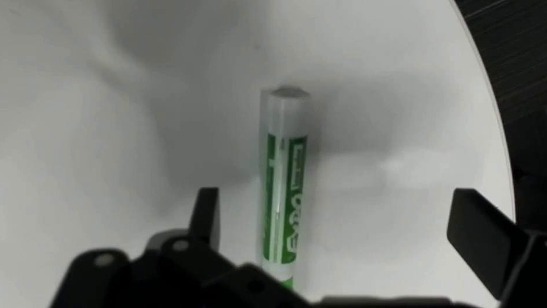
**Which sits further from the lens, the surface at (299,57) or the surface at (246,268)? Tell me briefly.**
The surface at (299,57).

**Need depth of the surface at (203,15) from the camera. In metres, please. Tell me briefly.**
Its depth is about 0.174 metres.

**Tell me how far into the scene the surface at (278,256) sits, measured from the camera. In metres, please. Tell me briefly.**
About 0.205 metres from the camera.

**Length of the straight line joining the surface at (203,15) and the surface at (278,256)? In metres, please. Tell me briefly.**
About 0.114 metres apart.

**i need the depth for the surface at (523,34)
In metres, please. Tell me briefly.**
1.001 metres, roughly.

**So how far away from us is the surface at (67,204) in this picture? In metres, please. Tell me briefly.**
That's 0.196 metres.

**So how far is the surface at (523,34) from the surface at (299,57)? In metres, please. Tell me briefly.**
My estimate is 1.016 metres.

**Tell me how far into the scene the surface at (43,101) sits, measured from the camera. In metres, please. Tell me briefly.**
Looks like 0.180 metres.

